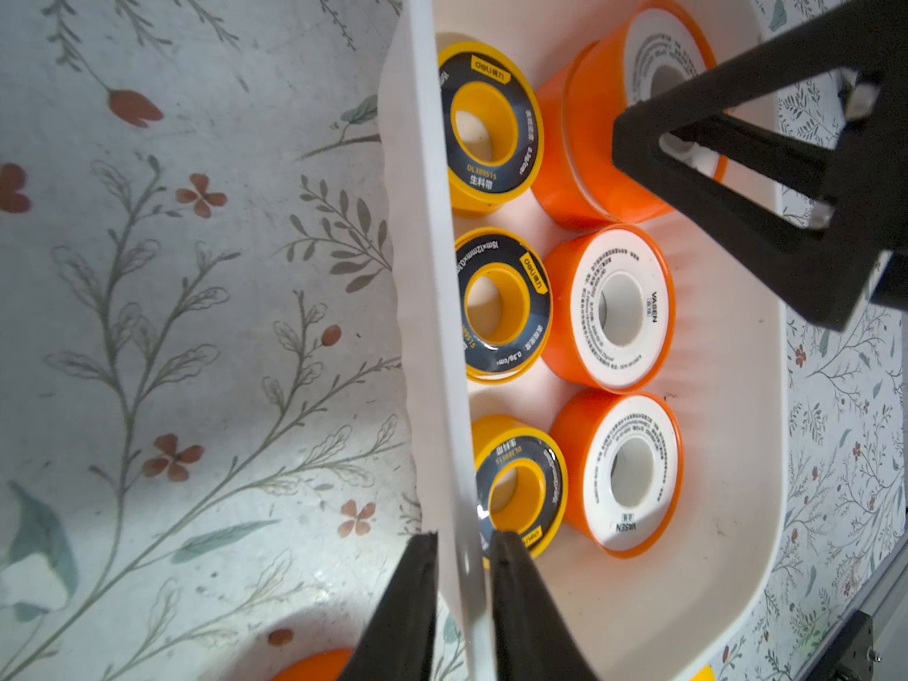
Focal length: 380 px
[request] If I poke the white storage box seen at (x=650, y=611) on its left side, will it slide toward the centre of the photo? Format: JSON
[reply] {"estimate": "no"}
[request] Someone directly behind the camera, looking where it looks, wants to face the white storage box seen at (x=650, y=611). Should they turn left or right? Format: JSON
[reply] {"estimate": "right"}
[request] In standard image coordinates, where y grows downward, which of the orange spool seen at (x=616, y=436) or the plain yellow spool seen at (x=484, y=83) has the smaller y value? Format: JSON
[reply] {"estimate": "the plain yellow spool"}
